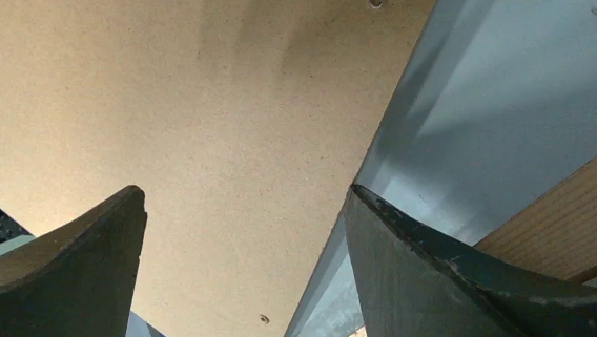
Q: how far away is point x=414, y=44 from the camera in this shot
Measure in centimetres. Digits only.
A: 11.9
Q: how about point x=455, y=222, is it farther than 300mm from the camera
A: No
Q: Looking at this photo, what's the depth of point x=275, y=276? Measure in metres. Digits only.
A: 0.214
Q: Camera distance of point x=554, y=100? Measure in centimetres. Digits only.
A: 10.6
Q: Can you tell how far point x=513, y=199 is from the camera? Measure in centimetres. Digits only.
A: 12.1
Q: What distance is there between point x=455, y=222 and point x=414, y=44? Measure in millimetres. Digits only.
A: 53
